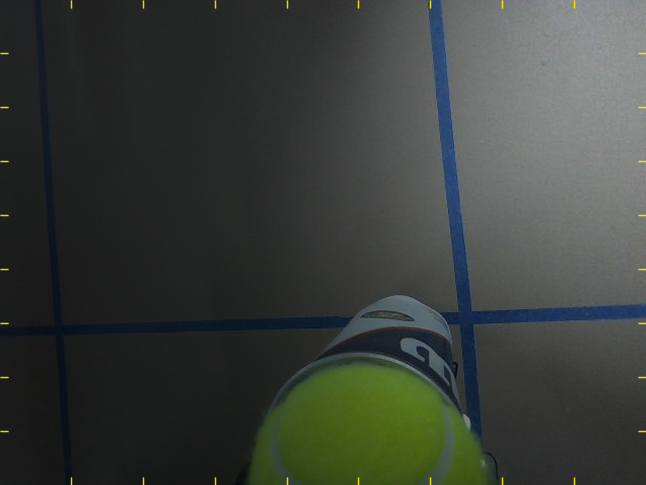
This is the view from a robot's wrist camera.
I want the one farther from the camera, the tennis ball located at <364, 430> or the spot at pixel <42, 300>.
spot at pixel <42, 300>
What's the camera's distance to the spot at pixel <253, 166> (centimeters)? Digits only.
41.6
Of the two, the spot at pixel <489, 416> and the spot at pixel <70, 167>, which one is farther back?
spot at pixel <70, 167>
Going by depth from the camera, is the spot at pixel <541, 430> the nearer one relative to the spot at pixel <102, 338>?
yes
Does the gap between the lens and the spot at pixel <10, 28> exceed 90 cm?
no
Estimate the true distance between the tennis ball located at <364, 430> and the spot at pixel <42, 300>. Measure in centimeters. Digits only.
46.4
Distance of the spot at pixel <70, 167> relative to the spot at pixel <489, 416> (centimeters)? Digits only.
45.3
